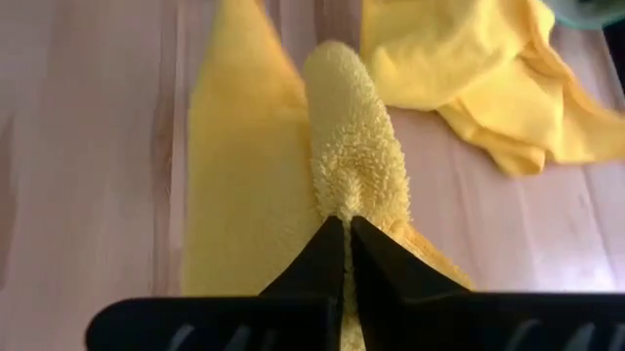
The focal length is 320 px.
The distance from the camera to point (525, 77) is 29.5 cm.
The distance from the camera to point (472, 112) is 28.4 cm.
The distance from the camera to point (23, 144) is 21.2 cm.
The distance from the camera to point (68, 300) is 19.8 cm.
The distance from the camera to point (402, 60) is 25.3 cm.
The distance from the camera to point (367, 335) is 7.9 cm.
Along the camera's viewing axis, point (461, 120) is 28.8 cm out.
